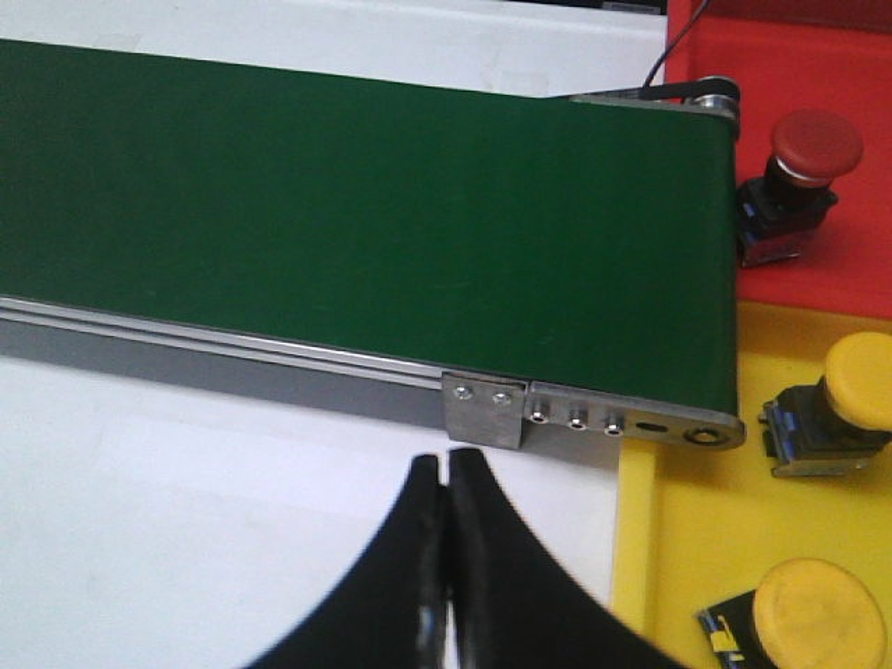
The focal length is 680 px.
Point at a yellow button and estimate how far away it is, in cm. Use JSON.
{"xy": [816, 613], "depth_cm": 21.1}
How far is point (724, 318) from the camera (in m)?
0.272
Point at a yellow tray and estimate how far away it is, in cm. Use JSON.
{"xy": [707, 519], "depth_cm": 30.0}
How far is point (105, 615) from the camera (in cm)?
29.3
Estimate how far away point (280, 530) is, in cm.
30.7
